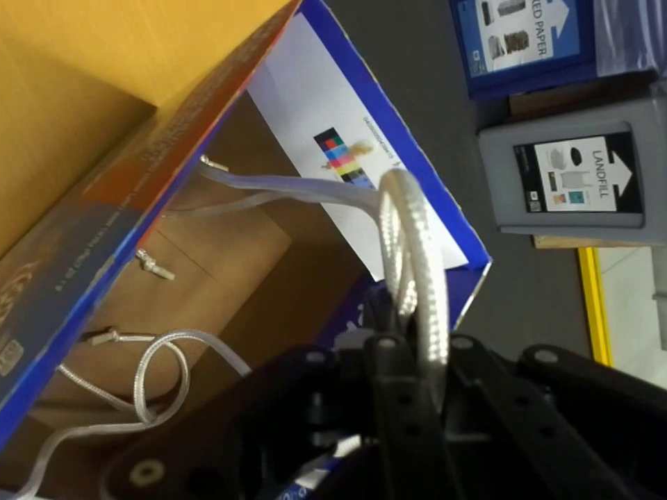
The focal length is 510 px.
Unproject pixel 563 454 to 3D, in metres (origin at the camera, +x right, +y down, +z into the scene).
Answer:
(0.037, 0.033, 0.084)

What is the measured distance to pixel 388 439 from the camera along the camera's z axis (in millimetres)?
87

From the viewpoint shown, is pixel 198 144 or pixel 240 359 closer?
pixel 198 144

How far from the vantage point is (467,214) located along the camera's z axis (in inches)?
84.15

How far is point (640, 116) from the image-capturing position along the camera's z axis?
1673mm

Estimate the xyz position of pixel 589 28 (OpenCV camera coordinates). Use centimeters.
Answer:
(82.3, -71.8, 170.5)

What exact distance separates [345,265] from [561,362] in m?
0.249

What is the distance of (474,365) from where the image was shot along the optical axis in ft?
0.394

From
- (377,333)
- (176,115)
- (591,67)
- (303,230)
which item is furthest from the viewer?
(591,67)

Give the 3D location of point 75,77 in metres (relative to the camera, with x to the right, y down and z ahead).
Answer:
(-0.188, -0.126, 0.361)

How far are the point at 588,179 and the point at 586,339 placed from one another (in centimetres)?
117.8

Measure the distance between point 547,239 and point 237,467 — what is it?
2.513 meters

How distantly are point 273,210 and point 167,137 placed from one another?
24.0 centimetres

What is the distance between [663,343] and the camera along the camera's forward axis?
10.993ft

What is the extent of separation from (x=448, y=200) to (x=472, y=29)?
1974 millimetres

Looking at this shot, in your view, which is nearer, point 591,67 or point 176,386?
point 176,386

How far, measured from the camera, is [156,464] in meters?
0.084

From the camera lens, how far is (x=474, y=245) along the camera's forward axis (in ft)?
0.896

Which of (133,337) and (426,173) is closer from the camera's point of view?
(426,173)

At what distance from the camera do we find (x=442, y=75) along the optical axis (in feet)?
6.506

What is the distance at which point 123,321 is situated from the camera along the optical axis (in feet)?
1.282

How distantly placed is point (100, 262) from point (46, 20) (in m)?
0.273

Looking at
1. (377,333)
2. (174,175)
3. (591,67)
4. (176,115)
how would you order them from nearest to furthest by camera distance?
1. (377,333)
2. (174,175)
3. (176,115)
4. (591,67)
